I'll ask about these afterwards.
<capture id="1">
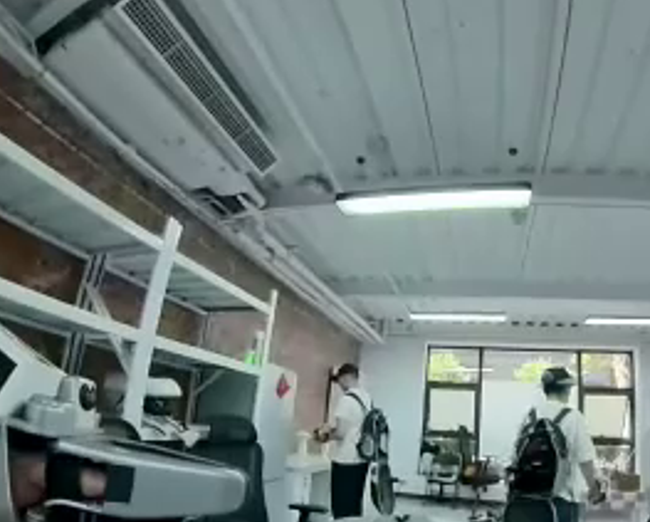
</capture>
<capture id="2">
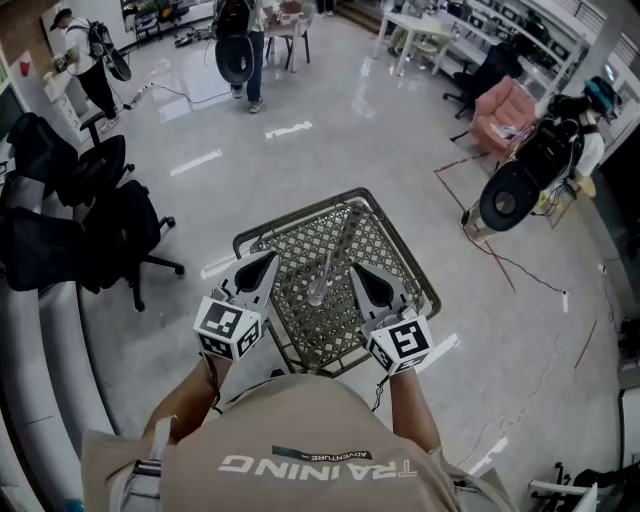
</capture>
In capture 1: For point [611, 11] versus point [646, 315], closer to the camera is point [611, 11].
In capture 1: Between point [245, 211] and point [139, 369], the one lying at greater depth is point [245, 211].
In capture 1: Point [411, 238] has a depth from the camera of 3.5 m.
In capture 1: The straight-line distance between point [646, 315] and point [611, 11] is 4.0 m.
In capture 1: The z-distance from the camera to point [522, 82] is 1.7 m.
